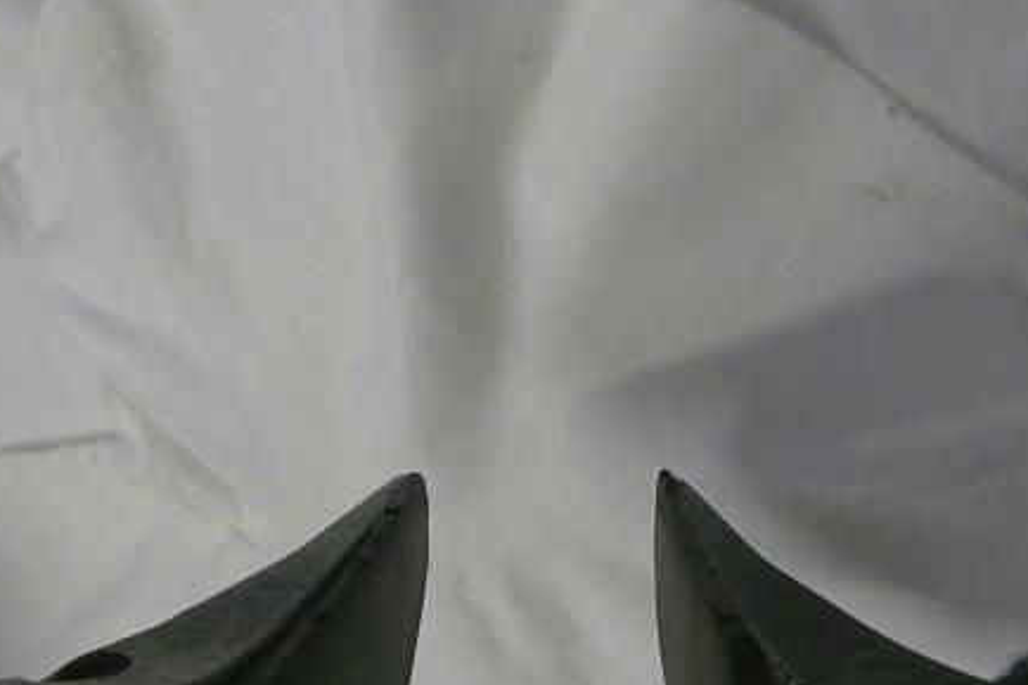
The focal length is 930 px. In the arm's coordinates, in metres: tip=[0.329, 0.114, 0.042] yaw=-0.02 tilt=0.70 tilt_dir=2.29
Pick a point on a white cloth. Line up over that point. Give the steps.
White cloth: at (827, 171)
Spot straight below the gripper: (626, 432)
Offset right in the picture ~ 0.033 m
Offset up in the picture ~ 0.051 m
Picture right, in the arm's axes = (cos(yaw), sin(yaw)) = (cos(-0.02), sin(-0.02)) = (1.000, -0.020)
Picture up, in the arm's axes = (-sin(yaw), cos(yaw)) = (0.020, 1.000)
Move = offset right * picture right + offset up * picture up = 0.033 * (1.000, -0.020) + 0.051 * (0.020, 1.000) = (0.034, 0.050) m
Target = tip + move = (0.329, 0.114) + (0.034, 0.050) = (0.363, 0.164) m
Length of the move = sqrt(0.034**2 + 0.050**2) = 0.060 m
Lined up already (within 0.02 m)? 0.060 >= 0.02, so no
